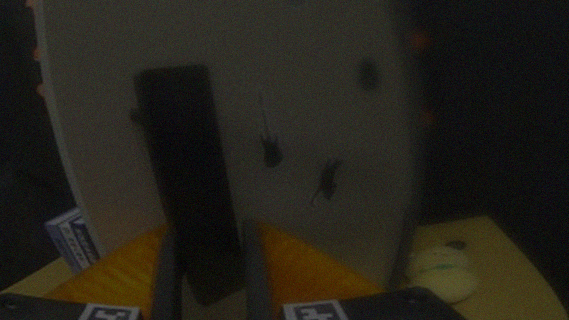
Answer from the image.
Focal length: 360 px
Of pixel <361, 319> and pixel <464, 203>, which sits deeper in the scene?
Pixel <464, 203> sits farther back.
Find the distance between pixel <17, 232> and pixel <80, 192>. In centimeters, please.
Looks like 129.6 cm.
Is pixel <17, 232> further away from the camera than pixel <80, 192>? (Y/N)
Y
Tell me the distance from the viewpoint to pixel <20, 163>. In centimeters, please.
Somewhere near 102.1 cm.
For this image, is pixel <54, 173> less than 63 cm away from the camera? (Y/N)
N
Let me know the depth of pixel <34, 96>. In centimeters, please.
95.3 cm.
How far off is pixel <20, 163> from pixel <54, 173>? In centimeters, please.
approx 14.8 cm
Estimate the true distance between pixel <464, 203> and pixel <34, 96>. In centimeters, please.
Around 138.2 cm.
